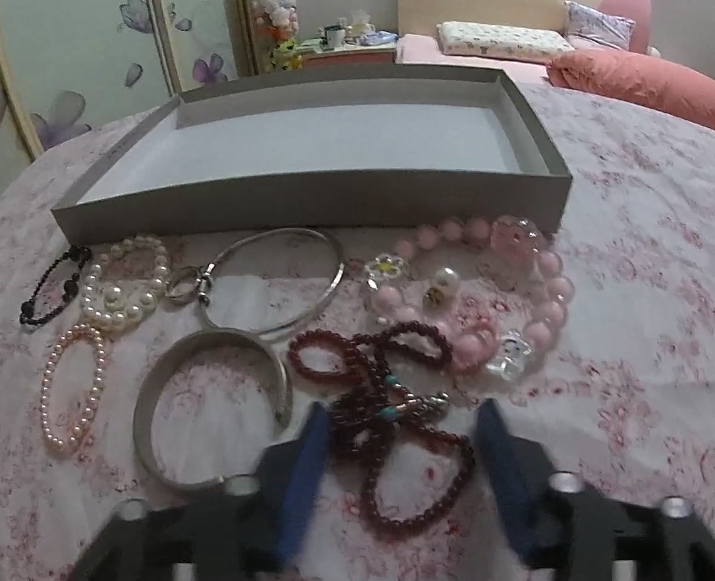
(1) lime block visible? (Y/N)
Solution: N
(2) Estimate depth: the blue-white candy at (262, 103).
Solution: can't see any blue-white candy
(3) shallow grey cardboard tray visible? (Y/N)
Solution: Y
